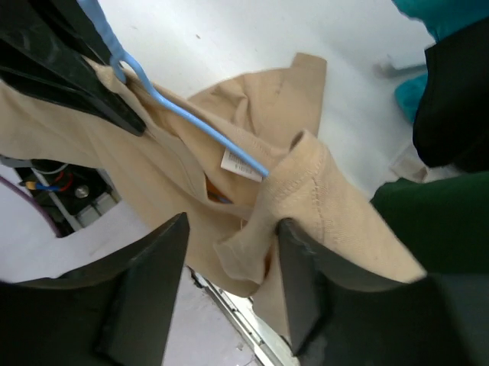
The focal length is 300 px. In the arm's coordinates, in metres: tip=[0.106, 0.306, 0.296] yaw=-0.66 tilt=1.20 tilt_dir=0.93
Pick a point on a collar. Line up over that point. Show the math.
Collar: at (306, 184)
Going straight down, the gripper lands at: (251, 261)
Error right in the image ≈ 0.035 m
Error up in the image ≈ 0.015 m
Image right, in the arm's axes = (cos(yaw), sin(yaw)) = (cos(-0.66), sin(-0.66)) = (0.790, -0.613)
Image up, in the arm's axes = (-sin(yaw), cos(yaw)) = (0.613, 0.790)
Move = error right * image right + error up * image up = 0.035 * (0.790, -0.613) + 0.015 * (0.613, 0.790) = (0.037, -0.010) m
Target = tip + move = (0.106, 0.306) + (0.037, -0.010) = (0.143, 0.296) m
Length of the move = sqrt(0.037^2 + (-0.010)^2) = 0.038 m
Lined up before the move (within 0.02 m)? 0.038 >= 0.02, so no
